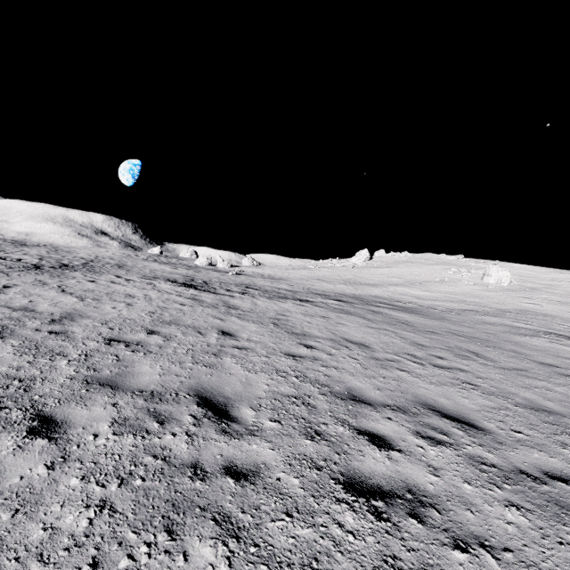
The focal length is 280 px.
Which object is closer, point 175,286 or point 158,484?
point 158,484

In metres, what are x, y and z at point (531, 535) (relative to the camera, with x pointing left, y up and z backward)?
(-2.36, -2.41, -2.74)

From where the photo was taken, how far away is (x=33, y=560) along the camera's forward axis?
1.94m

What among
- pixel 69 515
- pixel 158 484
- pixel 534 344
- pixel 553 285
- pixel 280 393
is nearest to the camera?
pixel 69 515

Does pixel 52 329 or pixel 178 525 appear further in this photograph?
pixel 52 329

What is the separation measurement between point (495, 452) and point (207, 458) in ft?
13.1

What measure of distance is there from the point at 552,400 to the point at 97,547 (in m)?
8.62

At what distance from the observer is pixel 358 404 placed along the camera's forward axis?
16.2 ft

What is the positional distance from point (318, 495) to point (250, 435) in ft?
3.74

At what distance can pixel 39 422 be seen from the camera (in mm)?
3320

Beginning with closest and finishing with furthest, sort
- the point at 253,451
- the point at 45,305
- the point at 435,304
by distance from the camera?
1. the point at 253,451
2. the point at 45,305
3. the point at 435,304

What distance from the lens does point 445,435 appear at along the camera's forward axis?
432 centimetres

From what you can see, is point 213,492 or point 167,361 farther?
point 167,361

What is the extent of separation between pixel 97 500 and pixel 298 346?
574 cm

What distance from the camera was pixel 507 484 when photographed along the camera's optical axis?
135 inches

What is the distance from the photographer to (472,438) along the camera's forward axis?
4352mm

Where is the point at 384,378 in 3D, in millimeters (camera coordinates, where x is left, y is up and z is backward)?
(-2208, -2089, -6336)

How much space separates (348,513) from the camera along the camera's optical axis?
2695 mm

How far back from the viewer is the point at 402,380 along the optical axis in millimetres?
6375

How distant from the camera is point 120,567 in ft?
6.47

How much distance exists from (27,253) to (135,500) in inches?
1344

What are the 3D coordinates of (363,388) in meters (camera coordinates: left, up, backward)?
(-1.56, -2.05, -5.64)

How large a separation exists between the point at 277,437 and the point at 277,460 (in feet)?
1.41
